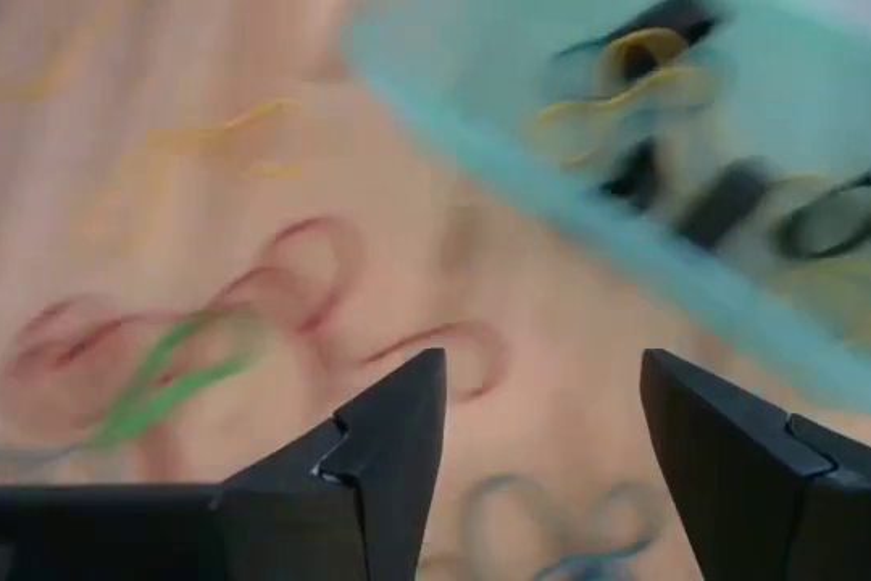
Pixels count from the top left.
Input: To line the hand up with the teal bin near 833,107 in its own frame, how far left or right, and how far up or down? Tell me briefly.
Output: Shift 5.6 inches to the right and 1.9 inches up.
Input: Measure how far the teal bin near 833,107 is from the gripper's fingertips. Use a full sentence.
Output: The gap from the gripper tips to the teal bin near 833,107 is around 8.6 inches.
